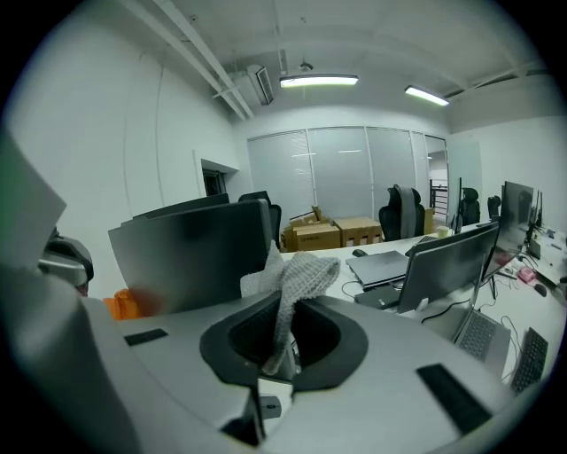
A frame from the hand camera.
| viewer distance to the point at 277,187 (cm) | 258 |
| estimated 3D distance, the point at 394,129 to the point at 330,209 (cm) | 230 |
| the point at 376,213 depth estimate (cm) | 251 |
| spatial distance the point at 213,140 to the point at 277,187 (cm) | 139 |
